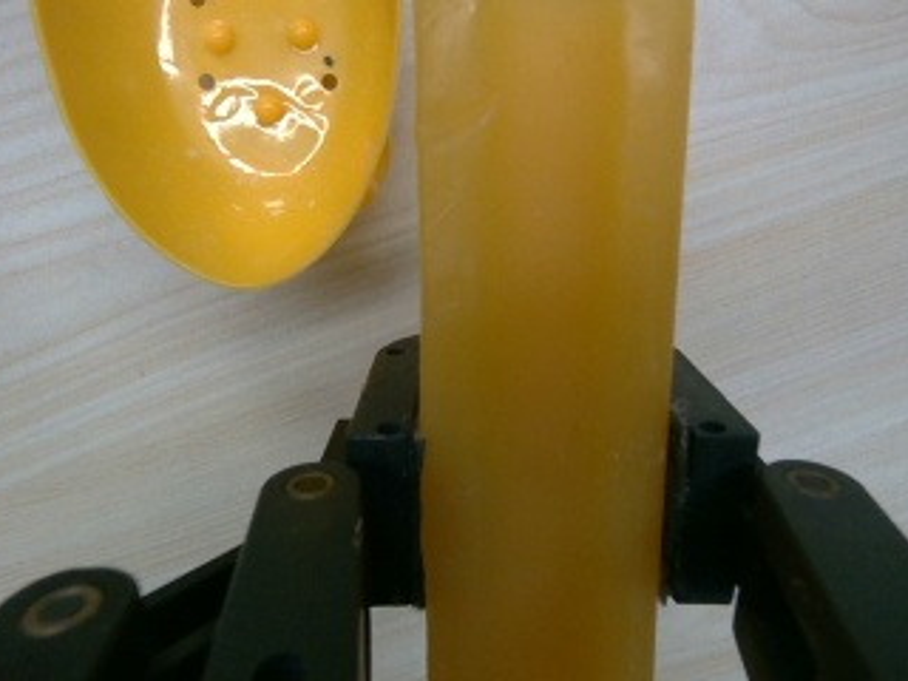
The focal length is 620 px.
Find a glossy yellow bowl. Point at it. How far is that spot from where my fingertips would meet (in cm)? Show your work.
Where the fingertips would meet: pixel (526, 381), depth ≈ 11.4 cm
Glossy yellow bowl: pixel (225, 95), depth ≈ 14.8 cm
Forward = object depth - fingertip depth = 14.8 - 11.4 = 3.4 cm
Right of the fingertips ≈ -7.0 cm
Down from the fingertips ≈ -6.7 cm
Straight-line distance = √(forward² + right² + down²) = √(3.4² + (-7.0)² + (-6.7)²) = 10.3 cm
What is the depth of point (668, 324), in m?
0.07
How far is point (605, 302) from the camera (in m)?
0.07
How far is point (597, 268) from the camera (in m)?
0.07
